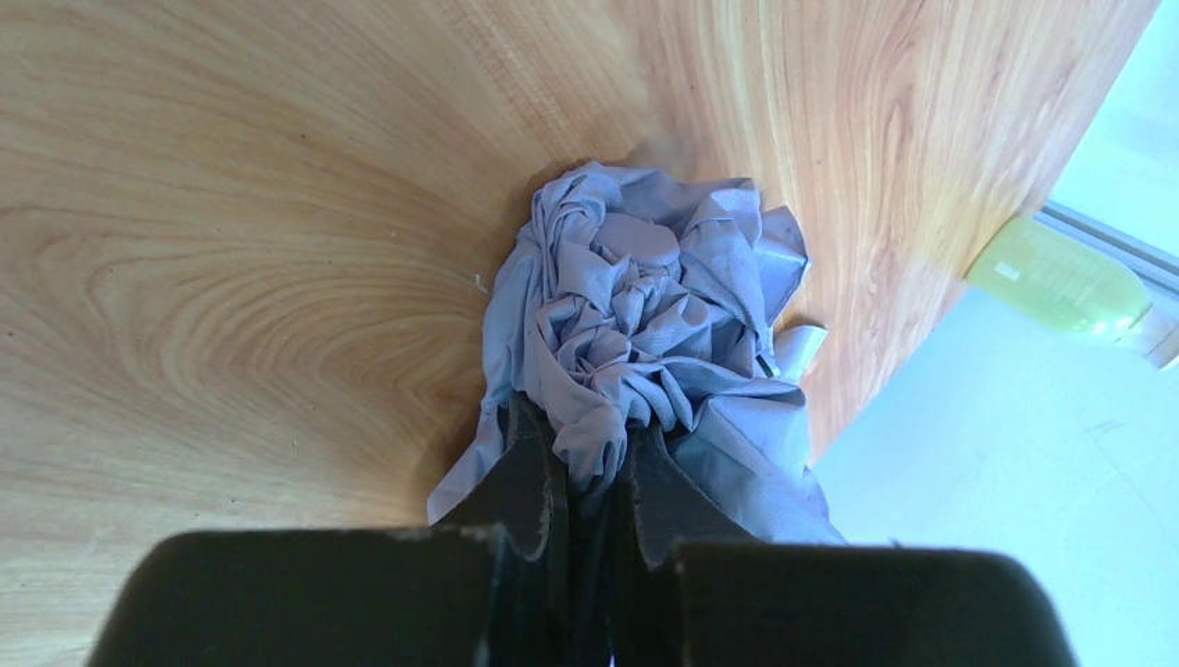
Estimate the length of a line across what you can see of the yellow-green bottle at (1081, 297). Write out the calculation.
Physical size ≈ 8.2 cm
Edge pixels: (1064, 333), (1103, 254)
Size in pixels = √((1103 - 1064)² + (333 - 254)²) = 88 px
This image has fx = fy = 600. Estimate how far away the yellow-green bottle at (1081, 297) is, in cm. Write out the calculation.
Depth = focal length × physical size / size in pixels = 600 × 8.2 / 88 = 55.9 cm
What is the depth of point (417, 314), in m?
0.128
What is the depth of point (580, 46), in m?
0.115
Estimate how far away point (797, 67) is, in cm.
17.1
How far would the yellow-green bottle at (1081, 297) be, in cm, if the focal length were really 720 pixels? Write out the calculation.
Depth = focal length × physical size / size in pixels = 720 × 8.2 / 88 = 67.1 cm
